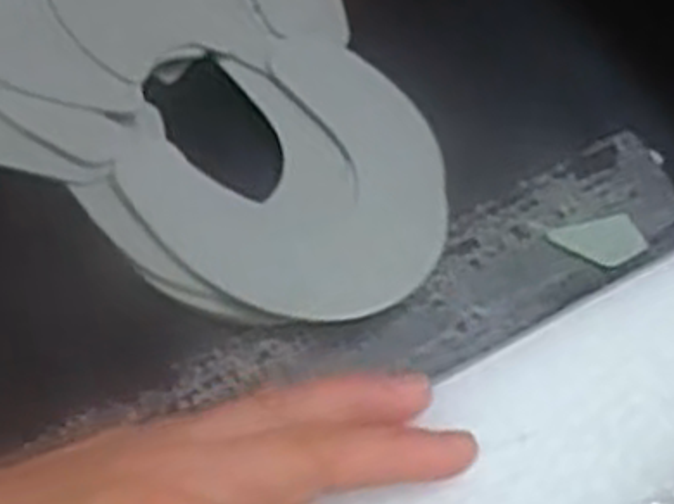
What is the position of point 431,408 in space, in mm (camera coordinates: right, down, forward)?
(26, 43, 337)

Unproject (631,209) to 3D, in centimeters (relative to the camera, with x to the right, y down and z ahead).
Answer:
(10.0, -1.4, 41.7)

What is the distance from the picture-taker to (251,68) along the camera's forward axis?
42.4 centimetres

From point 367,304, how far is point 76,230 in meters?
0.097

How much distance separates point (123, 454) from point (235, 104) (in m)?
0.152

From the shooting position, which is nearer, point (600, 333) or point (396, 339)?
point (600, 333)

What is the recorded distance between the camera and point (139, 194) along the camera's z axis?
397 millimetres

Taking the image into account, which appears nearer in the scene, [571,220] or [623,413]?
[623,413]

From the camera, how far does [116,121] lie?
410 mm

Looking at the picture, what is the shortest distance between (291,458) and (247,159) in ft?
0.420

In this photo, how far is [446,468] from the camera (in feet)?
1.063

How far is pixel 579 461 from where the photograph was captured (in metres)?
0.334

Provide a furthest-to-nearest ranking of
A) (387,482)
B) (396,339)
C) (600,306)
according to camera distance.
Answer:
(396,339) > (600,306) > (387,482)

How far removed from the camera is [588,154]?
0.425 m

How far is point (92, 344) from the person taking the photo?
0.391 m

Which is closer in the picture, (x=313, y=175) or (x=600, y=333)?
(x=600, y=333)

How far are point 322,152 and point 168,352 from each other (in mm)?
84

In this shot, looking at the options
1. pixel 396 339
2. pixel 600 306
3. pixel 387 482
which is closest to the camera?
pixel 387 482

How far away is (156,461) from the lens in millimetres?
302

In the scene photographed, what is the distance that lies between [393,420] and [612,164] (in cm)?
14.6

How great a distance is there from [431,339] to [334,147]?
0.235 feet

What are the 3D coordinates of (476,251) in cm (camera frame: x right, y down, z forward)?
(4.6, 0.0, 40.8)

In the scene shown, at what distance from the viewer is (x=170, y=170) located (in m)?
0.401
